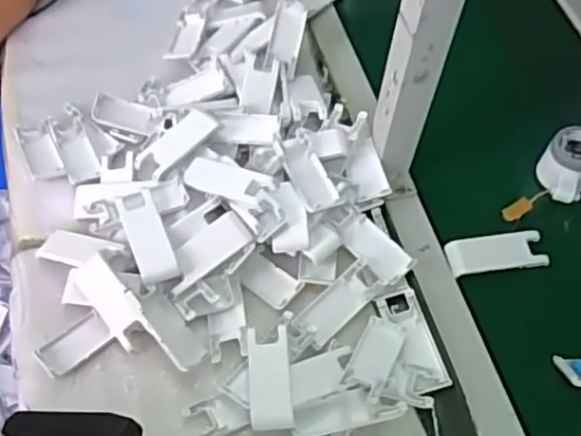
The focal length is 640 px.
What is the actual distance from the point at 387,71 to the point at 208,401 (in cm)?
36.6

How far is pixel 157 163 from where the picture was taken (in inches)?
27.39

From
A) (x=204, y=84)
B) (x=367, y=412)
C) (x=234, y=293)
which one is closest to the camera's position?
(x=367, y=412)

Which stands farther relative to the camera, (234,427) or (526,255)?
(526,255)

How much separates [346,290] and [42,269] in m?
0.318

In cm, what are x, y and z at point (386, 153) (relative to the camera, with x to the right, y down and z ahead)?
(10.3, -6.7, 73.1)

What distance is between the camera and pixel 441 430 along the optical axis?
58.2cm

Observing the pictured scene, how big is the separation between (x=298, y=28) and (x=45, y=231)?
0.392 metres

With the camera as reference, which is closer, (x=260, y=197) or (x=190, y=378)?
(x=190, y=378)

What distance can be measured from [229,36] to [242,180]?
0.275m

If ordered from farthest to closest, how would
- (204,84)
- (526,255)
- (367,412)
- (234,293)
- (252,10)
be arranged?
(252,10) > (204,84) > (526,255) > (234,293) > (367,412)

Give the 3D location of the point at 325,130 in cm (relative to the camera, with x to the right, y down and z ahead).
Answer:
(3.6, -9.4, 74.2)

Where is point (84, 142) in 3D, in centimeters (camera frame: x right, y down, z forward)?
(-24.4, -8.7, 75.4)

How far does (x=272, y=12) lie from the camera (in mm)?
868

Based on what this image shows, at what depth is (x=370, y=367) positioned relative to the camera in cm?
58.8

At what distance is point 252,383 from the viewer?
577 mm

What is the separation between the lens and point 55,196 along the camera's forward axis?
69.8 centimetres

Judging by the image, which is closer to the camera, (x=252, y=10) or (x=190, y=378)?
(x=190, y=378)

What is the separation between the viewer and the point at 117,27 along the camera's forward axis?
35.11 inches

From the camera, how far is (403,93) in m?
0.674

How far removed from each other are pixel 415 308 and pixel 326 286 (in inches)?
3.59

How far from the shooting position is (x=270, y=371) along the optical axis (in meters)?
0.579

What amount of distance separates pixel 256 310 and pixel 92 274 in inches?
6.58
